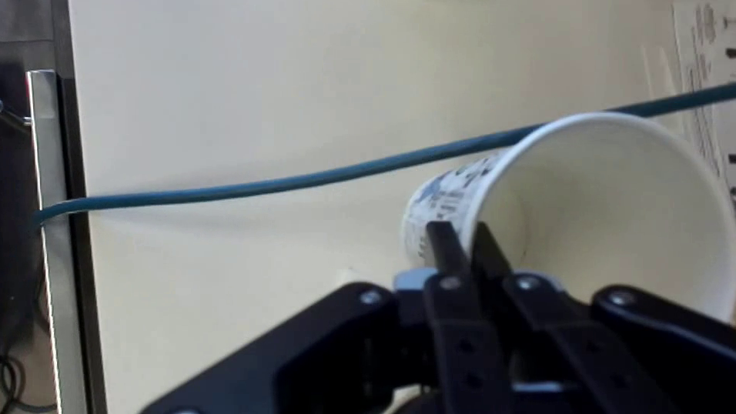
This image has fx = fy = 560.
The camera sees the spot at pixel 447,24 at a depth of forty-three centimetres.
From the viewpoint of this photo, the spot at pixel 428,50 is forty-three centimetres away.
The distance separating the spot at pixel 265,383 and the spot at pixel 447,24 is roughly thirty-nine centimetres.
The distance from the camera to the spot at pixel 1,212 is one hundred seven centimetres.
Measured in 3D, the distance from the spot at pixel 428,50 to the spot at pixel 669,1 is twenty-three centimetres.
